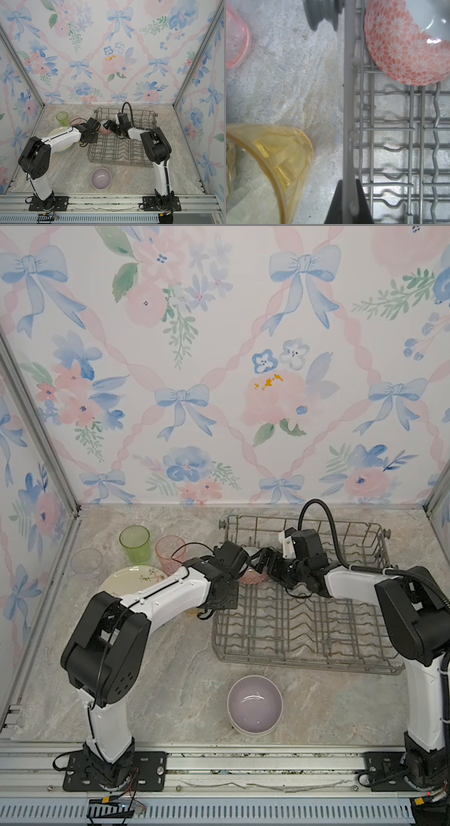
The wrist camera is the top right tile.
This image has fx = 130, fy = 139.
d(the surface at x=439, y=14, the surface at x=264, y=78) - 17.0 cm.
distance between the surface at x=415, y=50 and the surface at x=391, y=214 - 16.6 cm.
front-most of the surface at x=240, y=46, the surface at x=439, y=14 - The surface at x=439, y=14.
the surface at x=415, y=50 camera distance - 9.0 cm.
